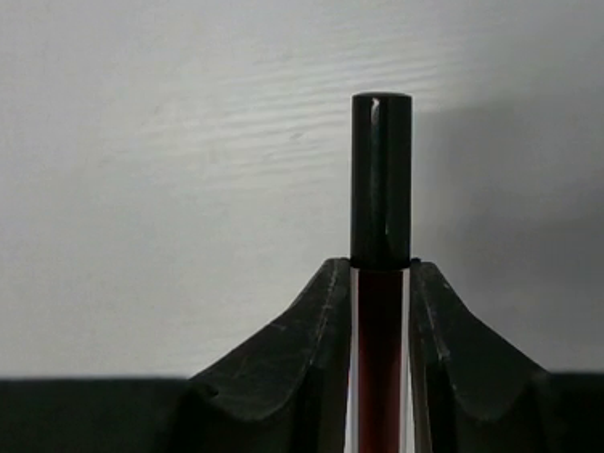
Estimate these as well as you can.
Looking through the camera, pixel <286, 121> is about 0.218 m away.
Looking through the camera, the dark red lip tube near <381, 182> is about 0.135 m away.
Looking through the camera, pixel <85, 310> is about 0.248 m away.
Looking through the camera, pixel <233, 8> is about 0.218 m away.
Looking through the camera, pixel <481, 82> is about 0.200 m away.
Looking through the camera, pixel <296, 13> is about 0.212 m away.
